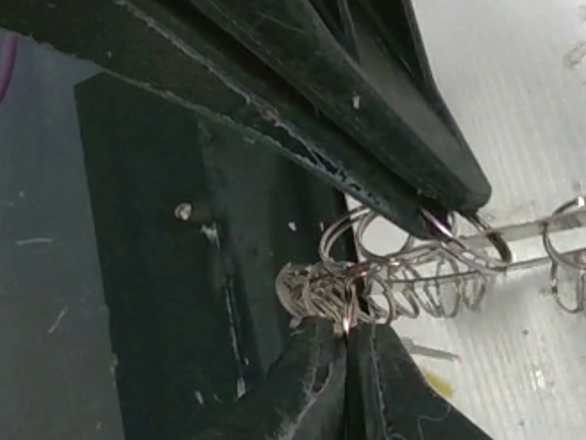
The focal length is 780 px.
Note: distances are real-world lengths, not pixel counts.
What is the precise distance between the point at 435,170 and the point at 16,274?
339mm

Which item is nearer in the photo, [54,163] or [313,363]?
[313,363]

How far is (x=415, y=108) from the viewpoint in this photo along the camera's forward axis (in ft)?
0.479

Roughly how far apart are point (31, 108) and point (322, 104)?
0.338 m

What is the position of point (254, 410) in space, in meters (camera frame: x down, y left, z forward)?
(0.024, 0.005, 0.098)

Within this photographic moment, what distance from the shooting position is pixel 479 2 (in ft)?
1.046

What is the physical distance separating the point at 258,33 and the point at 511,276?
0.198 metres

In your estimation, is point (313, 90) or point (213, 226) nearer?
point (313, 90)

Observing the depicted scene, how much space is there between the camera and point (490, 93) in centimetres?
31.2

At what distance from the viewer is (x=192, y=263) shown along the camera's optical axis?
371 millimetres

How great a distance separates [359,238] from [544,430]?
106 millimetres

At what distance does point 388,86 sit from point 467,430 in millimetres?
73

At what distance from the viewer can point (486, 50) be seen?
0.315 m

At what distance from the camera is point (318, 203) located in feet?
1.128

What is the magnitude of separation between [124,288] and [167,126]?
0.271 ft

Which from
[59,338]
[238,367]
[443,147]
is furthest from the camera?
[59,338]

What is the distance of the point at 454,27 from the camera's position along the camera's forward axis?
0.323 metres

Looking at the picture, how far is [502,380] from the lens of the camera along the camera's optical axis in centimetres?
29.4

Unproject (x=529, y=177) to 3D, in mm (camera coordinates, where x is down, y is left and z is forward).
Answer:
(-16, -93, 299)

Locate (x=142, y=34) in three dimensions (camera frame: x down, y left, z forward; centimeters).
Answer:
(-3.1, 2.5, 13.5)

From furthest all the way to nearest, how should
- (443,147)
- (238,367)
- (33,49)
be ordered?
(33,49), (238,367), (443,147)

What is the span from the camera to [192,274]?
371 mm

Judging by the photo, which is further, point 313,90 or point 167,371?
point 167,371
